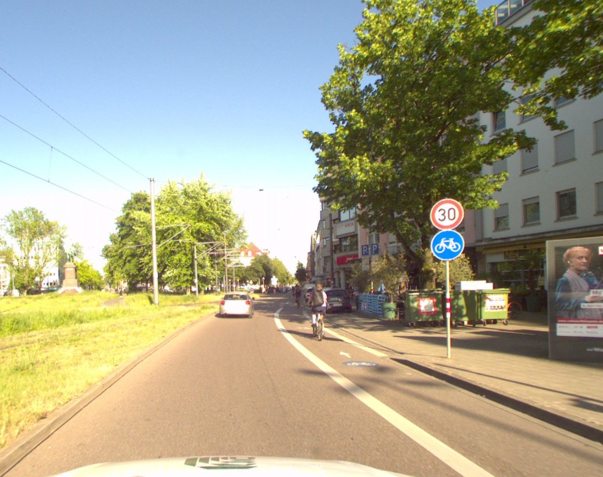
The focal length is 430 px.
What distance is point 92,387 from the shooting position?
227 inches

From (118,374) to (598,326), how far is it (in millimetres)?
8906

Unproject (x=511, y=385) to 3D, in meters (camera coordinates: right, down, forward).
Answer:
(2.90, 2.10, 6.73)

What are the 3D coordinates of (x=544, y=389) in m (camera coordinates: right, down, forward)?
(3.22, 2.08, 6.53)

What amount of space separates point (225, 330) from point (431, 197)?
32.7 ft

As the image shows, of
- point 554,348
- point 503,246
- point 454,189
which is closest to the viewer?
point 554,348

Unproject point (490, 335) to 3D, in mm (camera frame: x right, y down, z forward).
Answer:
(5185, 2801, 13489)

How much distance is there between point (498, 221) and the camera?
1187 inches

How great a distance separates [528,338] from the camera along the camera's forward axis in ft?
42.0

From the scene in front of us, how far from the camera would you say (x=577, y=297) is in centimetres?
942

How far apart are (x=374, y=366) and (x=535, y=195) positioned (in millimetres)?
22512

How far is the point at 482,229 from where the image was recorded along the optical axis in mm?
30701

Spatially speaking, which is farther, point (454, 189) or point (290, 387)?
point (454, 189)

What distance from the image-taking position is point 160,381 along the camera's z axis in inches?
266

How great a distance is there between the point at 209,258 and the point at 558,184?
132ft

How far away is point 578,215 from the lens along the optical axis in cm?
2573

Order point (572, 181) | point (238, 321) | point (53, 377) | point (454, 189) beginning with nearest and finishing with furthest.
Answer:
point (53, 377)
point (454, 189)
point (238, 321)
point (572, 181)

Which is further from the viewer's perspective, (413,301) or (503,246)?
(503,246)

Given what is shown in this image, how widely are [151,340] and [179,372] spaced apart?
15.7 feet

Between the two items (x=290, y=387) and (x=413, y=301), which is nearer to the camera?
(x=290, y=387)

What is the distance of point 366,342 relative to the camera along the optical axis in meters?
13.0

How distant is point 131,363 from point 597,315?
8883mm

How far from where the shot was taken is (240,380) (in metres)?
7.07
